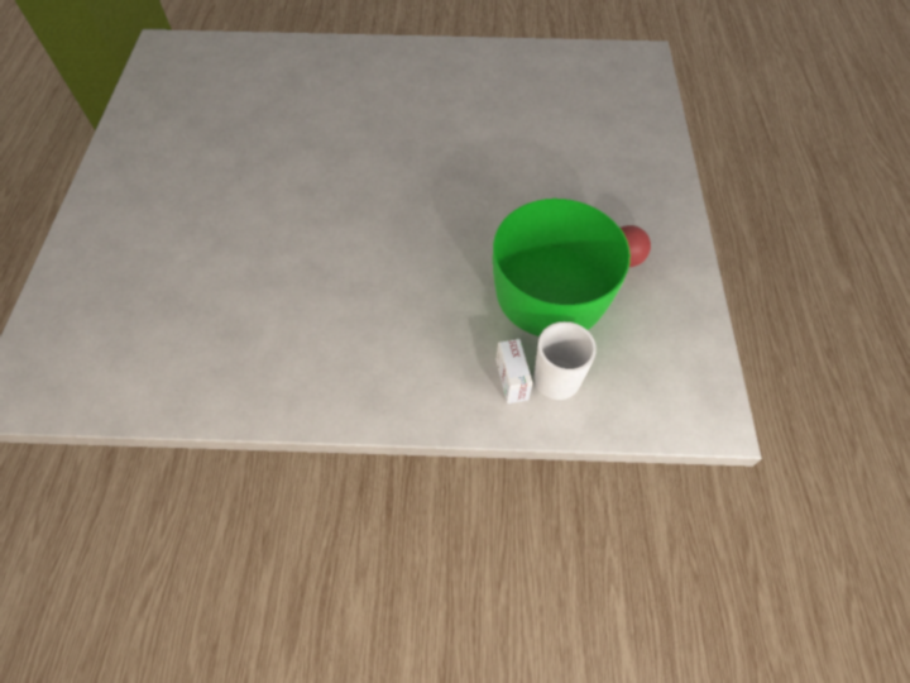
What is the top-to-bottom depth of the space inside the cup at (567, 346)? Around 82 millimetres
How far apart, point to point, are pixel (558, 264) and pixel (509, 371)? Around 220 millimetres
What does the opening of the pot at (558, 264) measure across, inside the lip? Around 174 millimetres
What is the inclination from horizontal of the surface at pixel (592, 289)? Around 0°
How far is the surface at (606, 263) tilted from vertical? Around 8°
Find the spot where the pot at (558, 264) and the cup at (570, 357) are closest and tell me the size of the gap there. Around 17 millimetres
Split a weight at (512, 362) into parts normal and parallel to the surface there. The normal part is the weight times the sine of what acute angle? Around 89°
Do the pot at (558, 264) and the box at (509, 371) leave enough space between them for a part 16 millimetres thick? Yes
